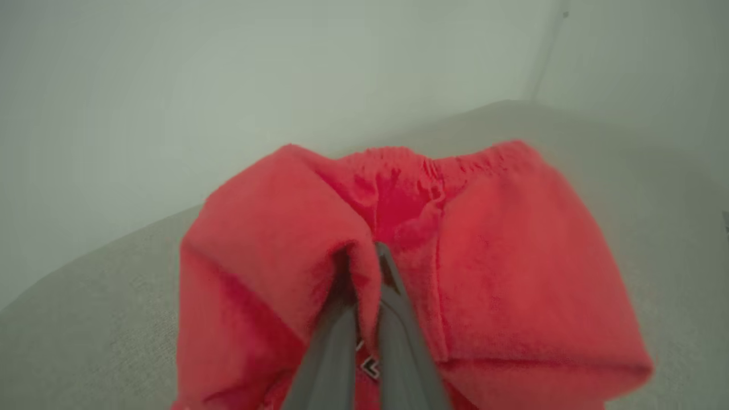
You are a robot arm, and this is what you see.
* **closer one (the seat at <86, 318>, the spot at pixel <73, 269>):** The seat at <86, 318>.
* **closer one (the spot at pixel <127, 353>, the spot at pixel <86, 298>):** The spot at pixel <127, 353>.
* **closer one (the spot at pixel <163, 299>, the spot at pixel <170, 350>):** The spot at pixel <170, 350>.
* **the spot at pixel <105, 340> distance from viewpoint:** 17.6 centimeters.
